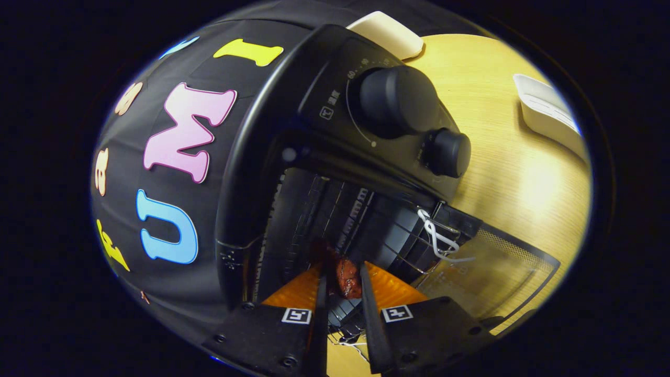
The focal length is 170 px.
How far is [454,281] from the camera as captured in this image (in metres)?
0.144

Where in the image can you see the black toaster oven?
(272, 130)

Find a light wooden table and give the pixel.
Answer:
(518, 167)

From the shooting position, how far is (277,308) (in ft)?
0.206

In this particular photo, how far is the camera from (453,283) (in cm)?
14.4

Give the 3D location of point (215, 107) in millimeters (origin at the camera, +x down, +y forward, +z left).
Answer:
(-319, 362, 394)

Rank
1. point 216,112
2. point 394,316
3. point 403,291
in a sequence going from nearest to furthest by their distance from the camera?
point 394,316
point 403,291
point 216,112

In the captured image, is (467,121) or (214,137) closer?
(467,121)

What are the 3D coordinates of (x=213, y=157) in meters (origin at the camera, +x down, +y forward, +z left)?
(-0.134, 0.415, 0.391)

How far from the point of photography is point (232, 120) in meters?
0.410

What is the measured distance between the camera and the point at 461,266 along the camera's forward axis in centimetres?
14.3

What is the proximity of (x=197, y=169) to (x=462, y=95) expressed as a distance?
67.3 cm

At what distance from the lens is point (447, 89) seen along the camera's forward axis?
6.94 inches

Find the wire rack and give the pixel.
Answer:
[335, 219]

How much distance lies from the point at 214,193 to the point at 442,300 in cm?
59.9

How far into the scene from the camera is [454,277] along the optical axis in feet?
0.480

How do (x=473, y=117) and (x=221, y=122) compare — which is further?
(x=221, y=122)

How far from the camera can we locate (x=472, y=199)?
0.496 ft

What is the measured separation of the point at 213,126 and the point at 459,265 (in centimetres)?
67.2

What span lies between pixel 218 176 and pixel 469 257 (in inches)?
24.55
